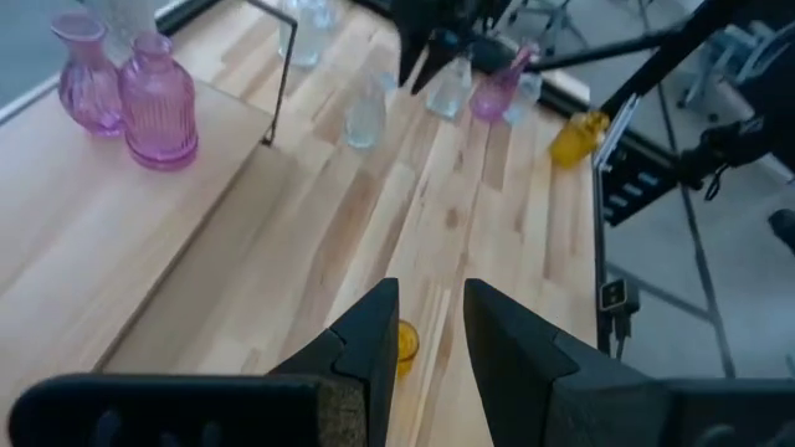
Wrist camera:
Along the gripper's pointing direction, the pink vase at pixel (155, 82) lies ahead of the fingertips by 26.7 centimetres.
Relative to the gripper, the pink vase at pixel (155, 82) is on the left.
